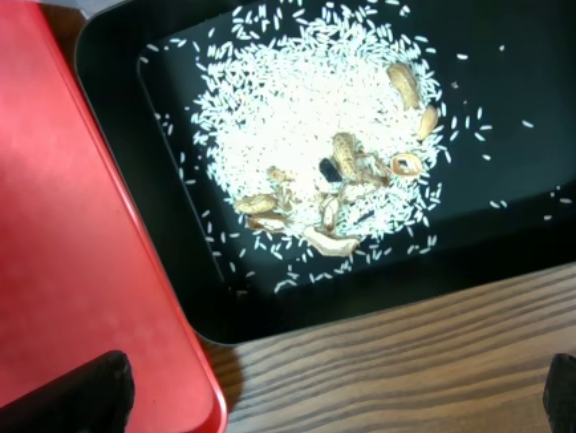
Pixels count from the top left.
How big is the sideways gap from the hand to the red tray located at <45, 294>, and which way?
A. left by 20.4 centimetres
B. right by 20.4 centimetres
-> A. left by 20.4 centimetres
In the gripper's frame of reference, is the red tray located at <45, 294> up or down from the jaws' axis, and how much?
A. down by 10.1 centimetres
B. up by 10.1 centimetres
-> A. down by 10.1 centimetres
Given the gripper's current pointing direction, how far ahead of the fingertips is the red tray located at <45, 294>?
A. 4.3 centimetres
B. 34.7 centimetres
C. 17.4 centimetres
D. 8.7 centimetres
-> C. 17.4 centimetres
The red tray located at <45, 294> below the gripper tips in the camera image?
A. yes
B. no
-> B. no
